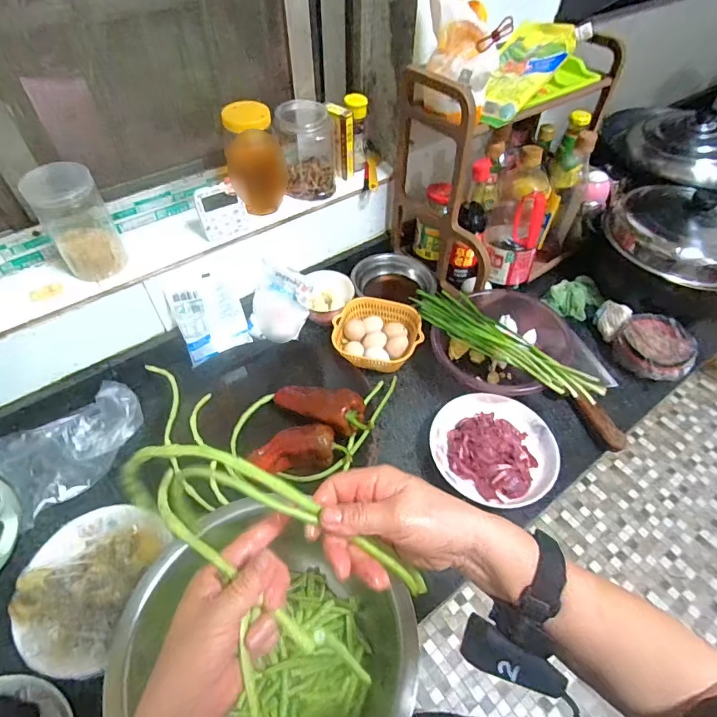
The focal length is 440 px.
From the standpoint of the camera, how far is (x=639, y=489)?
145.9cm

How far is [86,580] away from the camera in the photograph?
0.517 metres

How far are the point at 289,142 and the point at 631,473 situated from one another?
4.824 feet

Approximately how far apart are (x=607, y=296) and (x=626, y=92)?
45.82 inches

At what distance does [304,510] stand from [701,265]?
0.810 m

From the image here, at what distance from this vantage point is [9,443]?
66.1cm

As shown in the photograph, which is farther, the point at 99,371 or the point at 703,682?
the point at 99,371

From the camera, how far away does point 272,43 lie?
793mm

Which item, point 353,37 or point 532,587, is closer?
point 532,587

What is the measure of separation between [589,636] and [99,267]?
0.718 m

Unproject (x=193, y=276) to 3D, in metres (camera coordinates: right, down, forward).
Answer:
(-0.263, -0.131, 0.708)

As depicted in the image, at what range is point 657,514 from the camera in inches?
55.39

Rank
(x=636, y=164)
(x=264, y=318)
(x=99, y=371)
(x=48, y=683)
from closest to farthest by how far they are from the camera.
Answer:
(x=48, y=683) < (x=99, y=371) < (x=264, y=318) < (x=636, y=164)

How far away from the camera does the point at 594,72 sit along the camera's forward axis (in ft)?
2.675

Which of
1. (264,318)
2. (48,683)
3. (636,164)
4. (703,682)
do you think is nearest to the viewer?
(703,682)

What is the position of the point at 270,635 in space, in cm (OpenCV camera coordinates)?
(-6.4, 20.2, 32.5)

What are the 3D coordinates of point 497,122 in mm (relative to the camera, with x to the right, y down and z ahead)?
(214, -364, 685)

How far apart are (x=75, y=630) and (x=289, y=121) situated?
79.3 centimetres

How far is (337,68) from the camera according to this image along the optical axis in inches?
31.70

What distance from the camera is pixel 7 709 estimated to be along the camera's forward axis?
0.446 meters

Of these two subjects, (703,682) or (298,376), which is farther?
(298,376)

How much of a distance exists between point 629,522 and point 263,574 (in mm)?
1455

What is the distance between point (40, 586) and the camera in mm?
504
